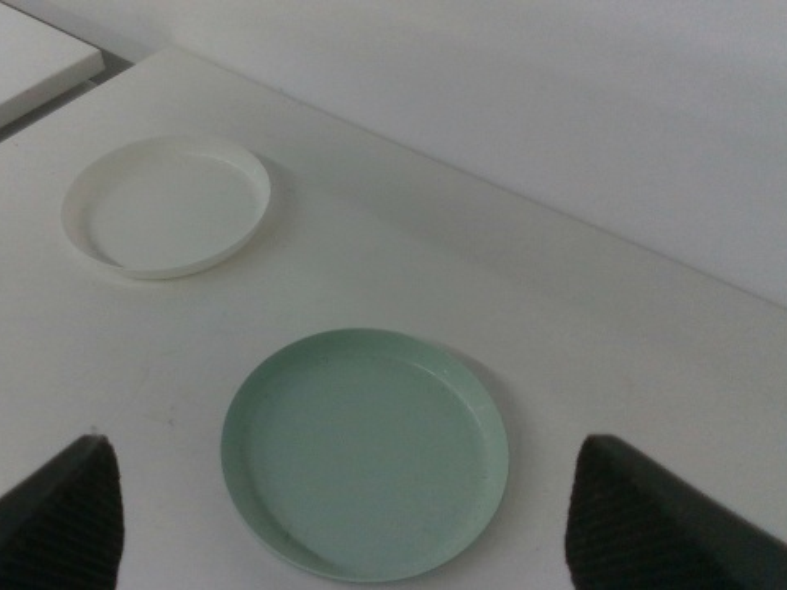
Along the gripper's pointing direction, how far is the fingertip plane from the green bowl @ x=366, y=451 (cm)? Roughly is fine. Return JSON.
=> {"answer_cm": 33}
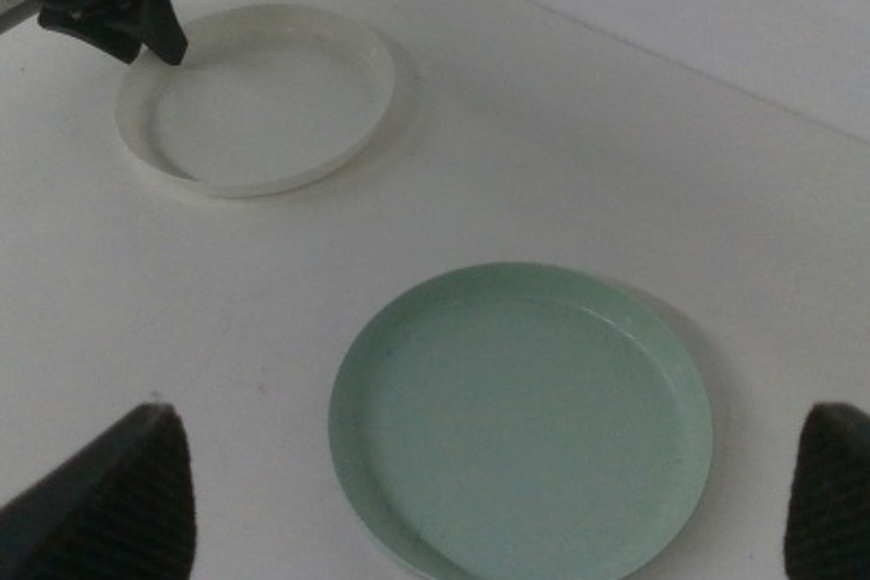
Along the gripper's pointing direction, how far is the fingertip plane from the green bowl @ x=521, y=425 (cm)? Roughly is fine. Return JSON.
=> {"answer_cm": 33}
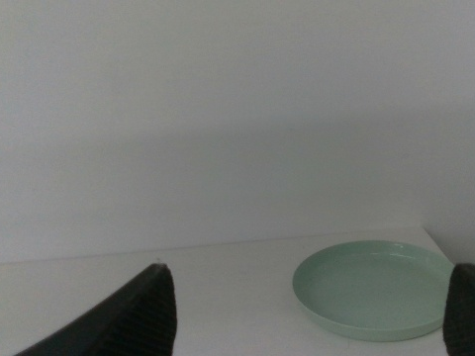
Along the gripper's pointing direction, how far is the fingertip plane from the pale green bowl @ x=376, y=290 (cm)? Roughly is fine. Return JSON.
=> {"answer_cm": 34}
